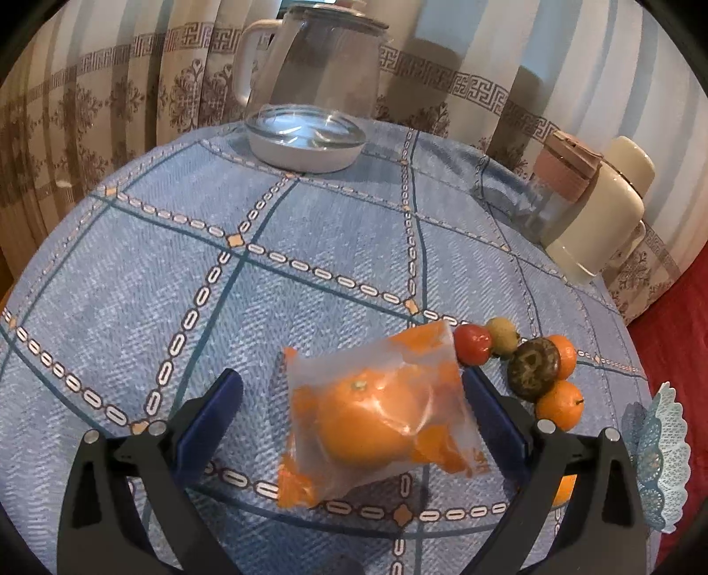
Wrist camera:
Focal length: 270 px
the blue checked tablecloth at (186, 274) or the point at (179, 164) in front: The blue checked tablecloth at (186, 274).
depth order the bagged orange at (374, 416) vs the small yellowish fruit at (502, 337) - farther: The small yellowish fruit.
excess range of the red fruit at (473, 345) relative to the point at (238, 419): 5 centimetres.
distance camera to the dark wrinkled fruit at (533, 369): 15 centimetres.
the point at (394, 282) observed depth: 19 centimetres.
closer one (the point at (312, 146), the point at (290, 270)): The point at (290, 270).
